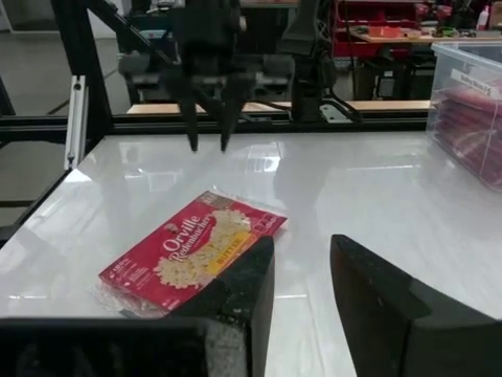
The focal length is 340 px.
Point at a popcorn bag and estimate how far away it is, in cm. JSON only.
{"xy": [175, 262], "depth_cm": 29.9}
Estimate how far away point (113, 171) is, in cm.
46.8
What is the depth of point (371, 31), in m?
2.90
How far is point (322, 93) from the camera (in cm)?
57.8
